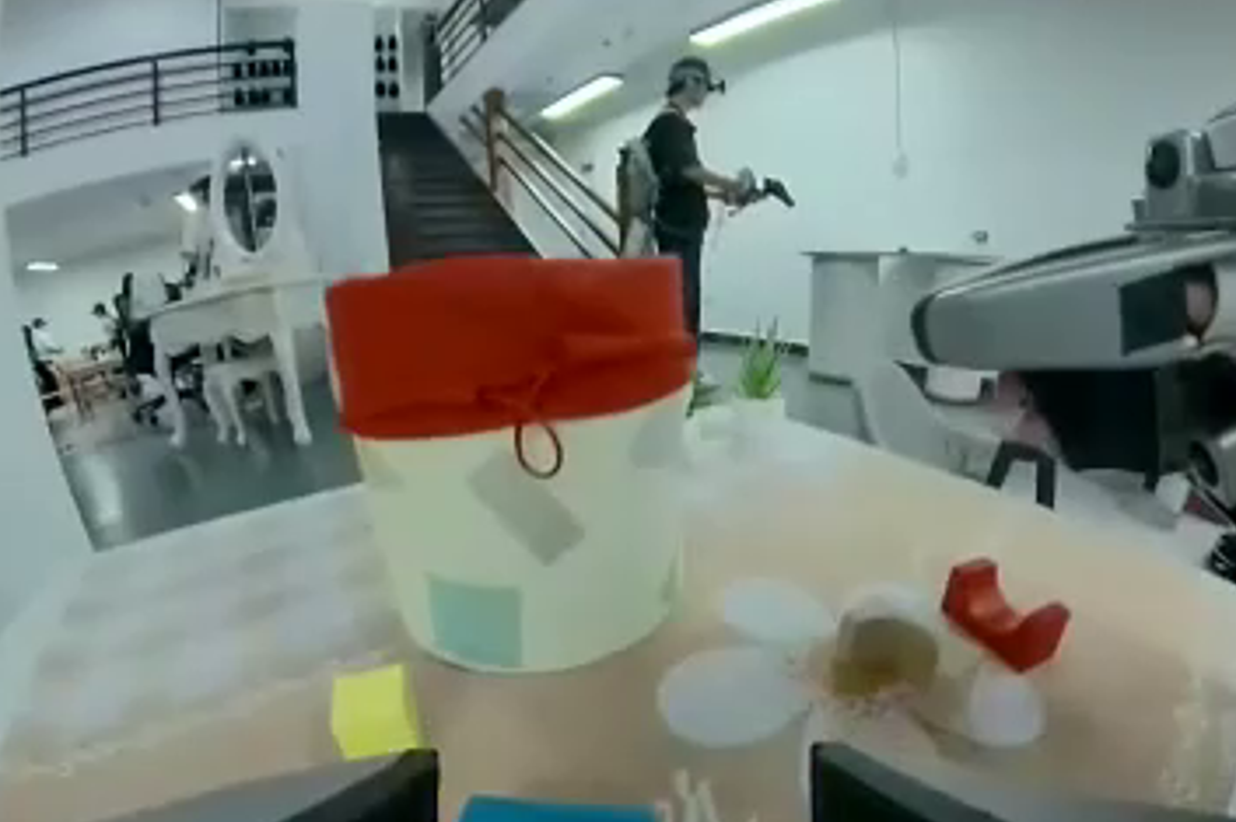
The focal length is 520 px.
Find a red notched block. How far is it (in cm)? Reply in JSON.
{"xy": [1010, 627], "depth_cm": 22.8}
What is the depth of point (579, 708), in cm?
22.9
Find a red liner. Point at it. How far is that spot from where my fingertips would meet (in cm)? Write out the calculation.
Where the fingertips would meet: pixel (657, 734), depth ~ 11.0 cm
Red liner: pixel (509, 348), depth ~ 18.5 cm
Ahead = object depth - fingertip depth = 18.5 - 11.0 = 7.5 cm
Right of the fingertips ~ -4.9 cm
Down from the fingertips ~ -10.6 cm
Total distance = sqrt(ahead**2 + right**2 + down**2) = sqrt(7.5**2 + (-4.9)**2 + (-10.6)**2) = 13.9 cm
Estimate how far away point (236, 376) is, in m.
2.252
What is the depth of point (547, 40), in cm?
321.1
